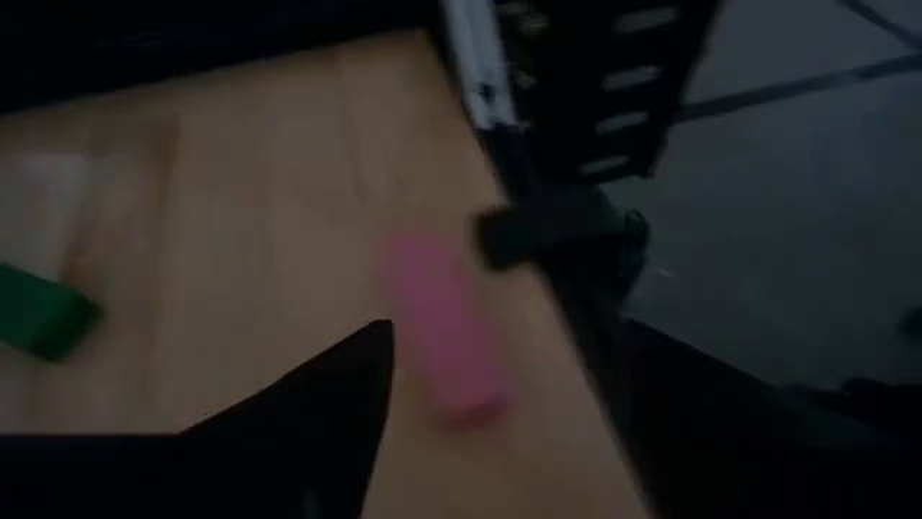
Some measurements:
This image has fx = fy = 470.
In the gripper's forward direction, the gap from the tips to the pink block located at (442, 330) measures 6.0 cm.
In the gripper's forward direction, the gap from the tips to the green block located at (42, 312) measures 6.2 cm.
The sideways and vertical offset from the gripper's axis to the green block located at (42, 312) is 17.1 cm to the left and 2.2 cm down.
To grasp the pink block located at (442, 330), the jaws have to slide left.
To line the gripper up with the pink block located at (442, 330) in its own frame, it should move 1.8 cm to the left and 2.8 cm down.
